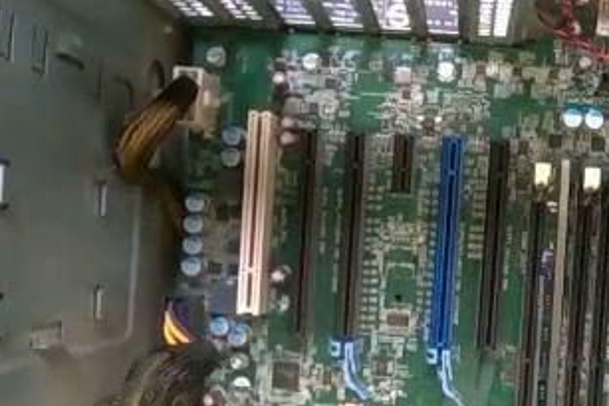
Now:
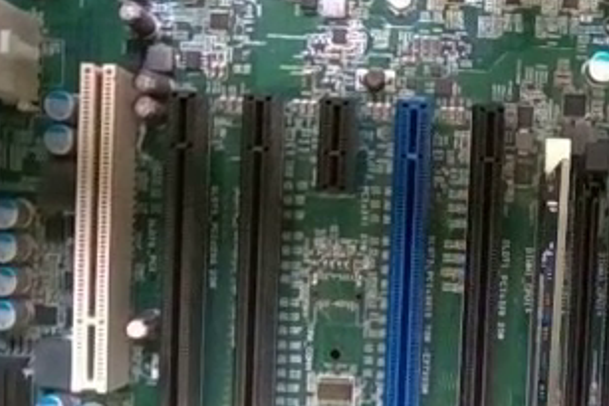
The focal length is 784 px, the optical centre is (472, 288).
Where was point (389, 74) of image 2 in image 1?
[438, 119]
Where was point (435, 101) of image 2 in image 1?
[466, 137]
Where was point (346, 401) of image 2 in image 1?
[404, 327]
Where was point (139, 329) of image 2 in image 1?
[279, 276]
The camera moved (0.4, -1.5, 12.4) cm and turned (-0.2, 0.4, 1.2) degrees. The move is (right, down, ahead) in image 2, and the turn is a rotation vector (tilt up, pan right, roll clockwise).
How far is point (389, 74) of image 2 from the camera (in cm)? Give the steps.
Match in image 1: (438, 119)
Lens distortion: small
Corrected for the turn = (438, 119) rotated by (0.2, -0.4, -1.2) degrees = (429, 117)
Disparity in y = 117 - 74 = 43 px
Pixels from centre = 117 - 288 = -171 px
Depth = (focal length * move down - pixels from centre * move ahead) / disparity = (784 * (-1.5) - (-171) * 12.4) / 43 = (-1176 - (-2120.4)) / 43 = 944.4 / 43 = 22.0 cm
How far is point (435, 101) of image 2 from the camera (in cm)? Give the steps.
Match in image 1: (466, 137)
Lens distortion: small
Corrected for the turn = (466, 137) rotated by (0.2, -0.4, -1.2) degrees = (457, 134)
Disparity in y = 134 - 101 = 33 px
Pixels from centre = 134 - 288 = -154 px
Depth = (focal length * move down - pixels from centre * move ahead) / disparity = (784 * (-1.5) - (-154) * 12.4) / 33 = (-1176 - (-1909.6)) / 33 = 733.6 / 33 = 22.2 cm
